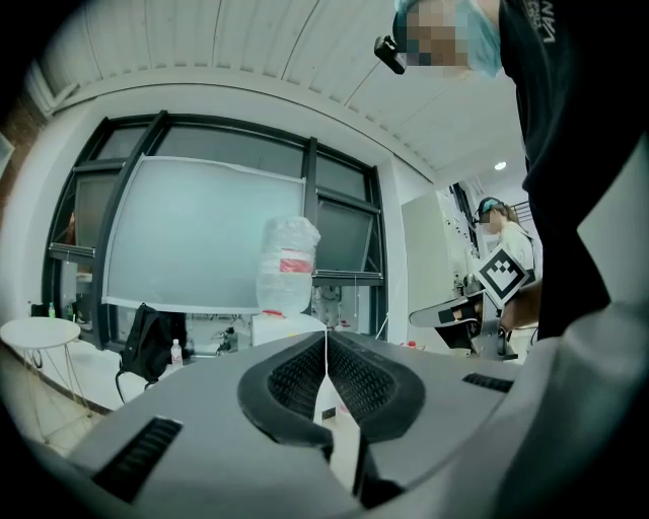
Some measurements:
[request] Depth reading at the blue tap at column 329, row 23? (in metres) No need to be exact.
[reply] I can't spot any blue tap.
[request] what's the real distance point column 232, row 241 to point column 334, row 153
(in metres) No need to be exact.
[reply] 1.6 m
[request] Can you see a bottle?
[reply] yes
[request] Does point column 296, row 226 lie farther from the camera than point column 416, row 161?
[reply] no
